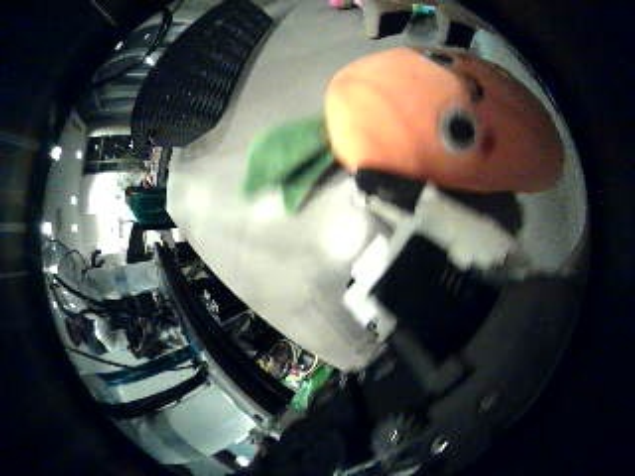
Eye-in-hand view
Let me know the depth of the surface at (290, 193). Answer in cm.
10.8
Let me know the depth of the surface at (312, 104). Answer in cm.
9.7
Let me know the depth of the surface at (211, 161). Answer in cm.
18.3
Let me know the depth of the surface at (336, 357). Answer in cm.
11.1
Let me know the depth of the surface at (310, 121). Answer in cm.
9.5
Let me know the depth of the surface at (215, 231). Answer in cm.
18.6
